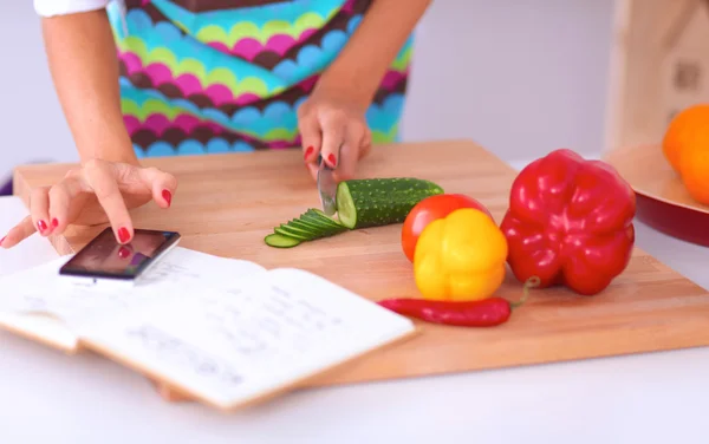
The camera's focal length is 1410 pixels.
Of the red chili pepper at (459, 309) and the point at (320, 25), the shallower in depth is the red chili pepper at (459, 309).
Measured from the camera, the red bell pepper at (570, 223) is 84.7 centimetres away.
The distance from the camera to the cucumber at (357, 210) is 95.2 centimetres.
